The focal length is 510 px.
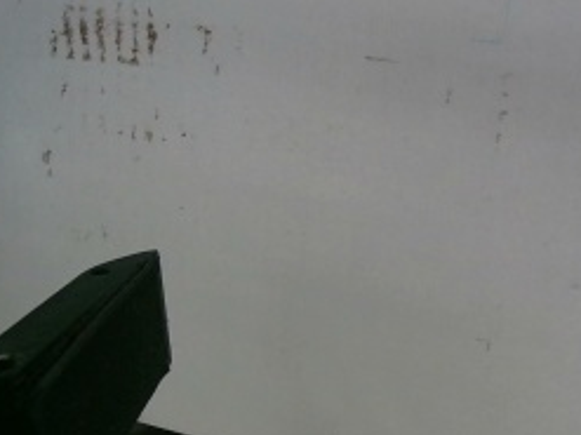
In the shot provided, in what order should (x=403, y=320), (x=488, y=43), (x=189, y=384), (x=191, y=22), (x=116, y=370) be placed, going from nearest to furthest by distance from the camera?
(x=116, y=370)
(x=488, y=43)
(x=403, y=320)
(x=191, y=22)
(x=189, y=384)

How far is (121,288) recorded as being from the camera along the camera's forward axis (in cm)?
8.3

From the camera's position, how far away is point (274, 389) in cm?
30.3

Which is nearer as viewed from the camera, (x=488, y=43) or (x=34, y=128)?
(x=488, y=43)

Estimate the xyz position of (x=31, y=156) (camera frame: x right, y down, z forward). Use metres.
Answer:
(-0.161, -0.038, 0.344)

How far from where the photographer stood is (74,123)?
1.081ft

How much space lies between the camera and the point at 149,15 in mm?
302

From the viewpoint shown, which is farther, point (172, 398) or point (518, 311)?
point (172, 398)

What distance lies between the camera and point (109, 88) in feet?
1.041

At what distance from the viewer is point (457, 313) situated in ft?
0.851

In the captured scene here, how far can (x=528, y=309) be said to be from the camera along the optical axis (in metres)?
0.246

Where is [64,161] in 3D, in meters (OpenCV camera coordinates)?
(-0.138, -0.034, 0.335)

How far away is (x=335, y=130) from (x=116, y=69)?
13.7 centimetres

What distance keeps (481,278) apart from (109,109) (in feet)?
0.768

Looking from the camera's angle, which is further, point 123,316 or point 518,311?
point 518,311

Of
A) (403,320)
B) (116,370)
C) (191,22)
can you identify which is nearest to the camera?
(116,370)

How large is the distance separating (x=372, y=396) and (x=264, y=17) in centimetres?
21.5

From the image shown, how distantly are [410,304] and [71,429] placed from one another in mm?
221

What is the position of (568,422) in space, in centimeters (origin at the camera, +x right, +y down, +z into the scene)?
(14.4, 10.6, 24.5)

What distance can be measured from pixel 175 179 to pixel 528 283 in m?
0.204

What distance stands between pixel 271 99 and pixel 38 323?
8.82 inches

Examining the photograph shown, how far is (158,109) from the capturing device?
1.009 ft

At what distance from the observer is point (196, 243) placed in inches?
12.19
